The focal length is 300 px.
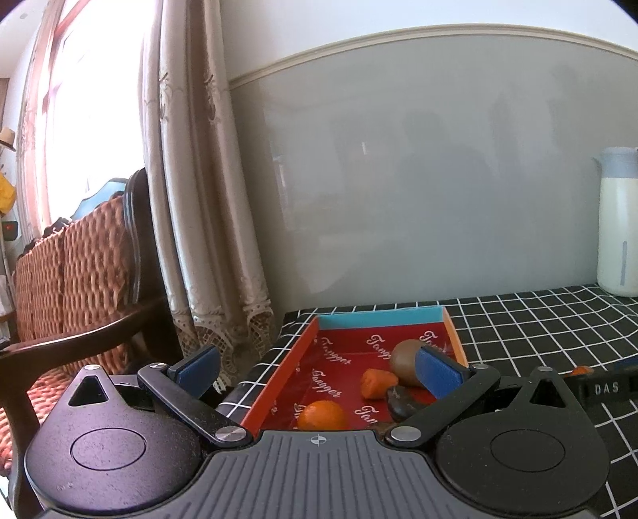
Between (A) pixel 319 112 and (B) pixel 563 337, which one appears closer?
(B) pixel 563 337

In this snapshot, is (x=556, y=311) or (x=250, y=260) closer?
(x=556, y=311)

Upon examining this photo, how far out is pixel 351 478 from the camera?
0.048m

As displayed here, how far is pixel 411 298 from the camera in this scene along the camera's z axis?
0.564m

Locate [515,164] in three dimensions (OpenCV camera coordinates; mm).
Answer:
(366, -207, 441)

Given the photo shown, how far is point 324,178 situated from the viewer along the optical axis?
1.863 feet

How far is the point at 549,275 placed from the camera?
459 mm

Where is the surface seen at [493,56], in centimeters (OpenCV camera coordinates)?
(34.4, -43.3, 39.4)

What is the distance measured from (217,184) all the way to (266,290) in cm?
24.2

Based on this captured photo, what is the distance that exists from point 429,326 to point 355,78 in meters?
0.483

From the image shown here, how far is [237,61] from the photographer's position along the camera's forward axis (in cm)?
56.8

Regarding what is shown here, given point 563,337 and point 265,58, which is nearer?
point 563,337

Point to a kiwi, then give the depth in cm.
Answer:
(404,361), 27.7 cm

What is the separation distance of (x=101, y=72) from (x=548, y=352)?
1.709m

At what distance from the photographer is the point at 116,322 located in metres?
0.475

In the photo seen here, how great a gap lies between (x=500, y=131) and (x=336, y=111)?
32.3 centimetres

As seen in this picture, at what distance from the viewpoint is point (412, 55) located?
0.450m

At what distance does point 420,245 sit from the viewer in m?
0.538
